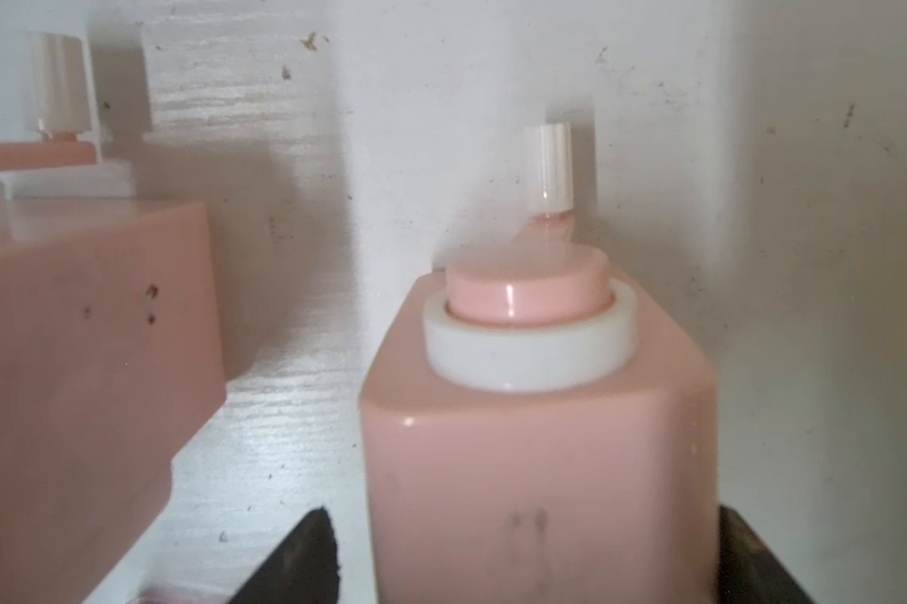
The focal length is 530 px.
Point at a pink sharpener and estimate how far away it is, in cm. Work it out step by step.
Pixel: (536, 478)
Endpoints: (363, 430), (717, 424)
Apparent span = sqrt((717 - 363)^2 + (430 - 424)^2) = 354 px
True span ≈ 5.0 cm
Depth = focal length * true span / apparent span = 530 * 5.0 / 354 = 7.5 cm
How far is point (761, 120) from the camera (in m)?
0.143
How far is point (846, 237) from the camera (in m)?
0.153
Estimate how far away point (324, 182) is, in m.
0.133
